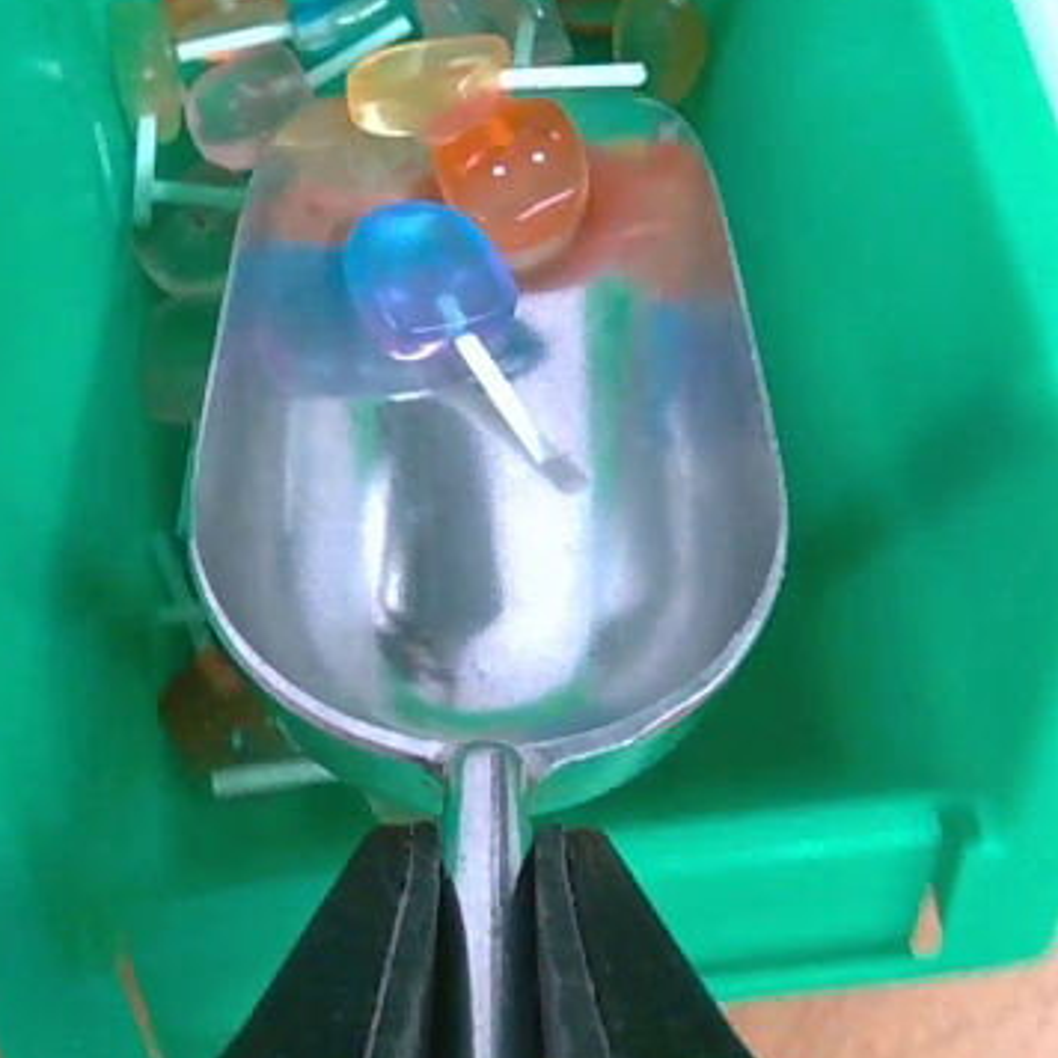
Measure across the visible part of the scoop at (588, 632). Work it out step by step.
Physical span ≈ 4.9 cm
Opposite edges: (277, 700), (773, 593)
Span in the image = √((773 − 277)² + (700 − 593)²) = 507 px
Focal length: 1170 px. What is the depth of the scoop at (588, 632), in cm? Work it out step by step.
Depth = focal length × physical span ÷ span in the image = 1170 × 4.9 ÷ 507 = 11.3 cm
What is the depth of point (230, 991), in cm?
12.2
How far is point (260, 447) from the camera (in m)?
0.13
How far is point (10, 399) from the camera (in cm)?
11.7
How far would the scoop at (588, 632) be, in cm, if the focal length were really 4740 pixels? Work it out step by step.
Depth = focal length × physical span ÷ span in the image = 4740 × 4.9 ÷ 507 = 45.8 cm
